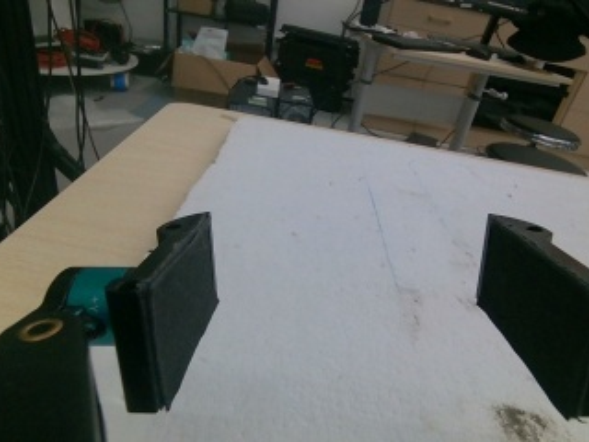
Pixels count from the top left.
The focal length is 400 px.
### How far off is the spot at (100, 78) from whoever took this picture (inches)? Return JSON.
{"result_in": 100.1}

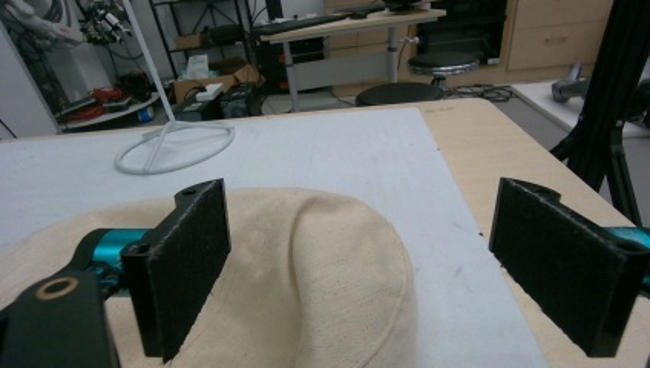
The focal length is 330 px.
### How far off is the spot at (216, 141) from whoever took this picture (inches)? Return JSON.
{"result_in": 15.3}

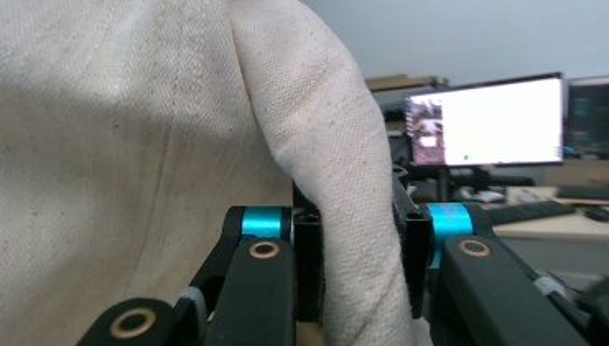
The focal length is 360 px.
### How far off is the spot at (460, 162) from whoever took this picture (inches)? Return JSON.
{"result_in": 62.3}

